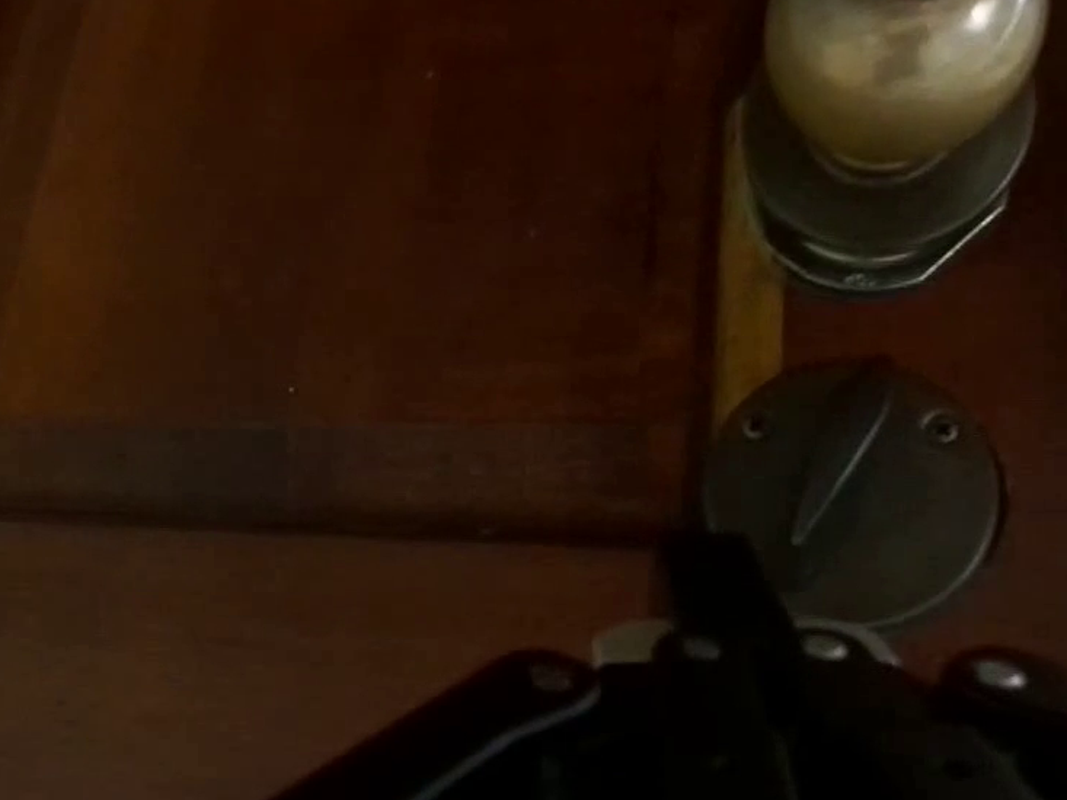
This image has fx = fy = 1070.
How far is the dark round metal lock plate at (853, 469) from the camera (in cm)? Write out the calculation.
Real size ~ 6.0 cm
Edge pixels: (760, 388), (952, 591)
Size in pixels = sqrt((952 - 760)**2 + (591 - 388)**2) = 279 px
Distance from the camera = focal length * real size / size in pixels = 1070 * 6.0 / 279 = 23.0 cm
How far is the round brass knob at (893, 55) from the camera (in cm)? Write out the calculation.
Real size ~ 5.0 cm
Edge pixels: (764, 55), (1037, 55)
Size in pixels = 1037 - 764 = 273 px
Distance from the camera = focal length * real size / size in pixels = 1070 * 5.0 / 273 = 19.6 cm
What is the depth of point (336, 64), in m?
0.34
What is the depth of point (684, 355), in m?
0.28
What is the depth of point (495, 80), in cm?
32.1
